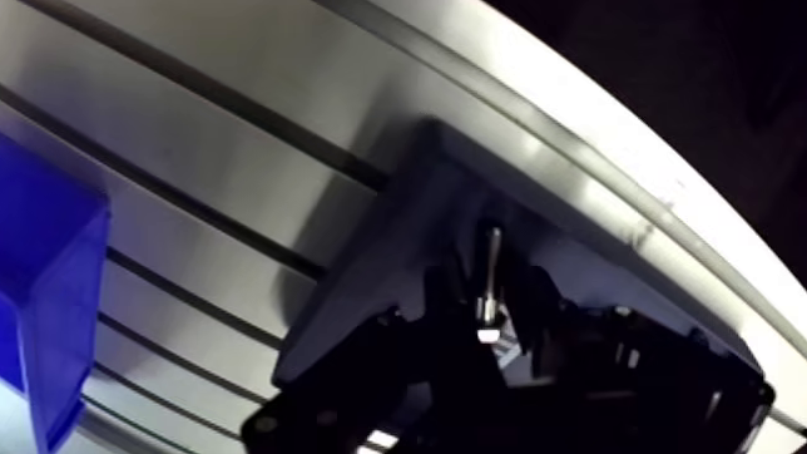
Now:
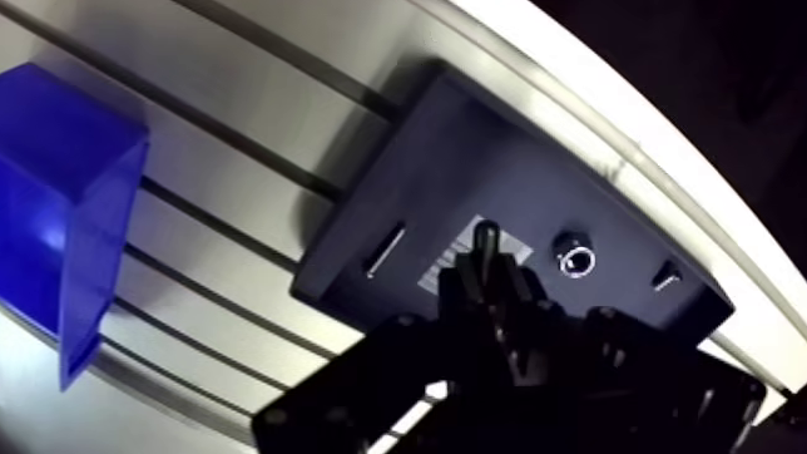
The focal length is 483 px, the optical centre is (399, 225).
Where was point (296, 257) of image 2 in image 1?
[281, 335]
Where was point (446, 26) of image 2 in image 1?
[441, 76]
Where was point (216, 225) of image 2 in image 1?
[190, 299]
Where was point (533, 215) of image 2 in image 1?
hidden
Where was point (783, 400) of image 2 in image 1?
[805, 440]
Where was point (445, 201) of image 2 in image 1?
hidden
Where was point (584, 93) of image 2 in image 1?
[606, 151]
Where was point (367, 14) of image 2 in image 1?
[345, 65]
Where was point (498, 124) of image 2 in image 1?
[505, 193]
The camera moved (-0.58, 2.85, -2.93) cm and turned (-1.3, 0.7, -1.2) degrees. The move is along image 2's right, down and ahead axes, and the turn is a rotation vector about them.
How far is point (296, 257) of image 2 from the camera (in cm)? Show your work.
In image 1: (281, 335)
Lens distortion: small
With the camera's turn undone = (281, 335) rotated by (1.3, -0.7, 1.2) degrees = (273, 321)
Parallax in y = 321 - 257 = 64 px
Pixels from centre = 321 - 225 = 96 px
Depth = (focal length × move down - pixels from centre × move ahead) / parallax = (483 × 2.85 - 96 × (-2.93)) / 64 = (1376.55 - (-281.28)) / 64 = 1657.83 / 64 = 25.9 cm
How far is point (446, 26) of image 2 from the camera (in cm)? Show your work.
In image 1: (441, 76)
Lens distortion: too large to triangulate
Depth by eye ≈ 18.5 cm
